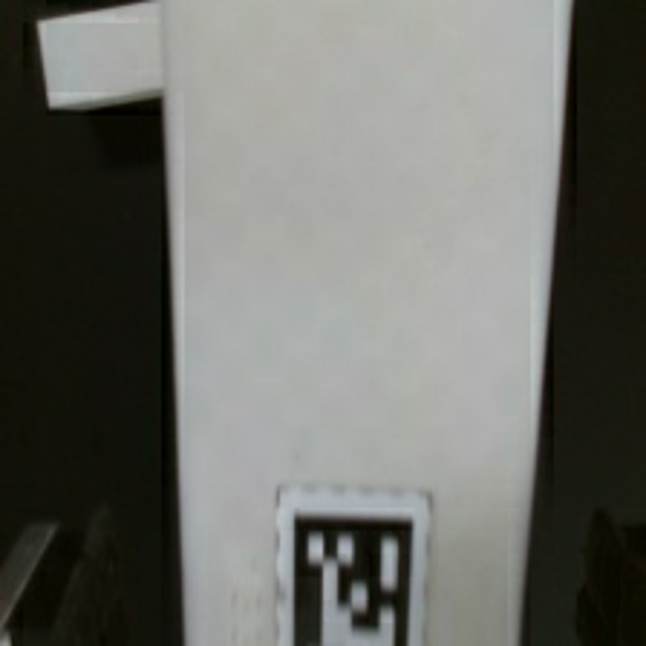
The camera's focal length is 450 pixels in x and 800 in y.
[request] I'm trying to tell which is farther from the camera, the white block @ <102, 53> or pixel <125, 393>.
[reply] pixel <125, 393>
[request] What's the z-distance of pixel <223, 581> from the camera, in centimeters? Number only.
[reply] 8.1
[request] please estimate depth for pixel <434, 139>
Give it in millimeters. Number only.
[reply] 71
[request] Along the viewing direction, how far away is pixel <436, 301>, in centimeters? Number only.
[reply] 7.5
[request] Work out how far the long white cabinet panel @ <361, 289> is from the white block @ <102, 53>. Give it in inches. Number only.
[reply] 6.5
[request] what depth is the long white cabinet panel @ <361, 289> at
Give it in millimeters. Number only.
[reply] 75
